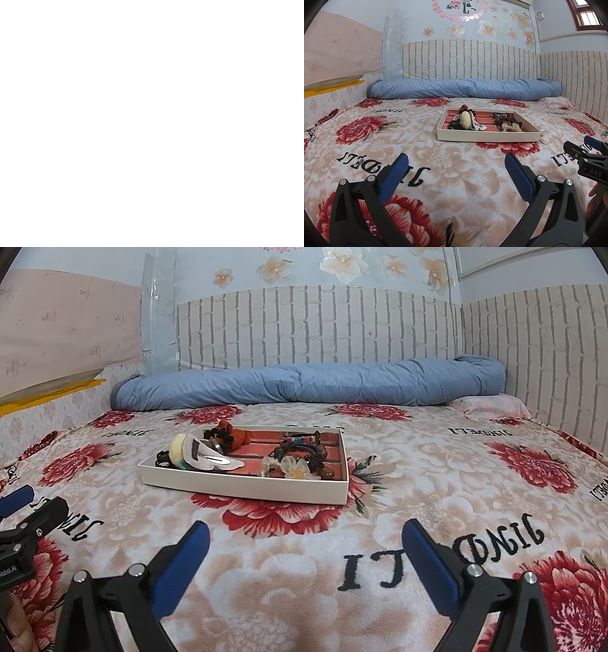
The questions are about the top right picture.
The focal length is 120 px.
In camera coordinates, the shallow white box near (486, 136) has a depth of 31.1 cm.
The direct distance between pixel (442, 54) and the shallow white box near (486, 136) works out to 119.5 cm.
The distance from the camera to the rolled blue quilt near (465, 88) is 90.6 cm.
